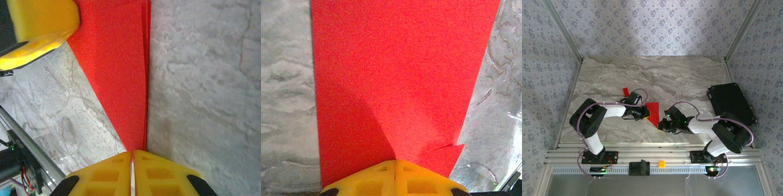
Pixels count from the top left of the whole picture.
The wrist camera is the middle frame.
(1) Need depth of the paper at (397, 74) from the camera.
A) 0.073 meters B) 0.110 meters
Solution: A)
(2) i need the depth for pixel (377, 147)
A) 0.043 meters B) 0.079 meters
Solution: B)
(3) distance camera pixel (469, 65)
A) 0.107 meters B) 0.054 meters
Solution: A)
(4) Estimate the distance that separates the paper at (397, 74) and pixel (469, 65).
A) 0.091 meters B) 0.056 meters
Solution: B)
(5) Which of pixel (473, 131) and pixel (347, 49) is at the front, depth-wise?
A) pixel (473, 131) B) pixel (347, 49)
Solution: B)
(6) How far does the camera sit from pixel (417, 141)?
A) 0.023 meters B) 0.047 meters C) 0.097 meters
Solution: C)
